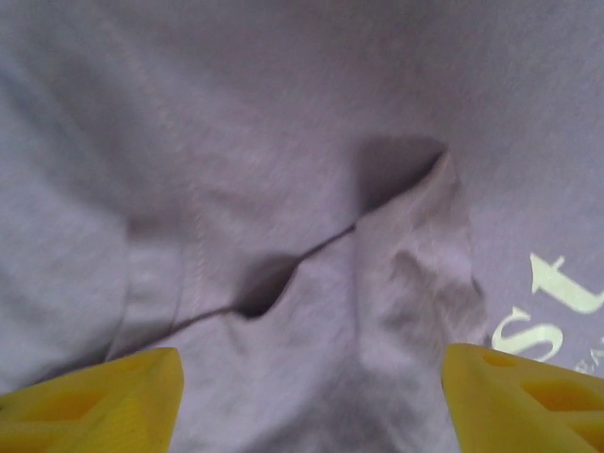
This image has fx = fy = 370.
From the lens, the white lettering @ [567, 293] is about 144 millimeters away.
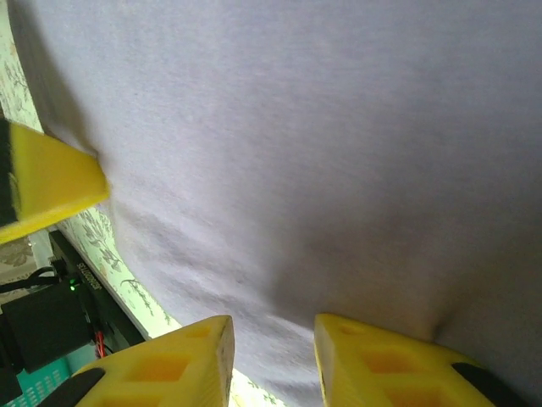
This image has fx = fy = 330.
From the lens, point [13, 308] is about 262 millimeters away.
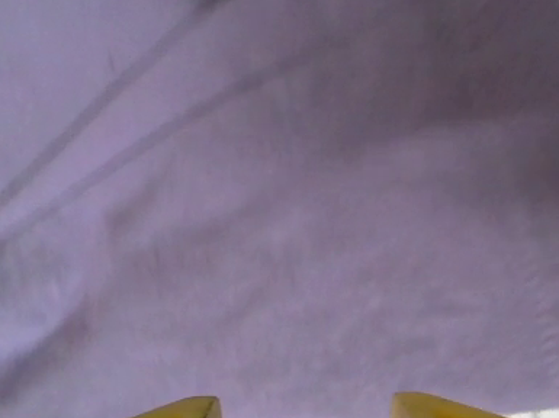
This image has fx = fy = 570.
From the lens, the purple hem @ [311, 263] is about 154 millimeters away.
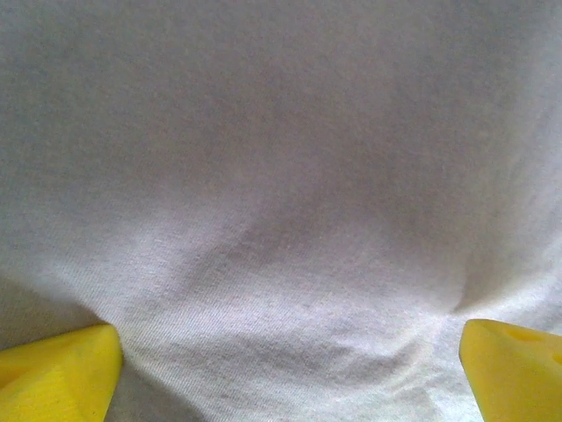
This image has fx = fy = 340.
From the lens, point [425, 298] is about 116 millimeters away.
